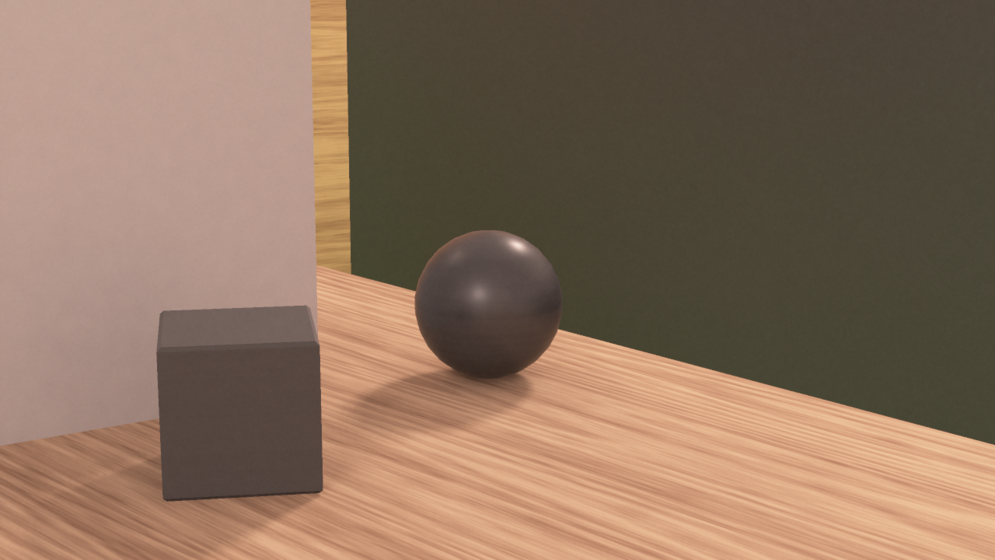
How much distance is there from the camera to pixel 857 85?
0.97m

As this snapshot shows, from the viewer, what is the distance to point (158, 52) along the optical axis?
0.53 metres

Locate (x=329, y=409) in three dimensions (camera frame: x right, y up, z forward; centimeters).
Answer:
(-5.3, -4.1, 55.9)

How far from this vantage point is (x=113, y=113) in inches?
20.58

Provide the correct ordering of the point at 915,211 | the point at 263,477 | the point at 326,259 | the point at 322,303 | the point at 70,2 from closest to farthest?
the point at 263,477 → the point at 70,2 → the point at 322,303 → the point at 915,211 → the point at 326,259

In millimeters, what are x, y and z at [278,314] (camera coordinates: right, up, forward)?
(-62, -10, 502)

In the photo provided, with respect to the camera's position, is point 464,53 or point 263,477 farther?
point 464,53

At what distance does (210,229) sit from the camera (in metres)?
0.55

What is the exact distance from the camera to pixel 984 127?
0.92m

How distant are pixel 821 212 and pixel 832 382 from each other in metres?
0.10

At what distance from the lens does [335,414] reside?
0.55m

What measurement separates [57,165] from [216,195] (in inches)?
2.03

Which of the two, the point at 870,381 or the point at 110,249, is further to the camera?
the point at 870,381

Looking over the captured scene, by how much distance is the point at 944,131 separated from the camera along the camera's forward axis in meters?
0.94

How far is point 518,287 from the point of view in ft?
1.87

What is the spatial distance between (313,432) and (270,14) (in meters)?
0.14

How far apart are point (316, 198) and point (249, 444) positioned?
2792 millimetres
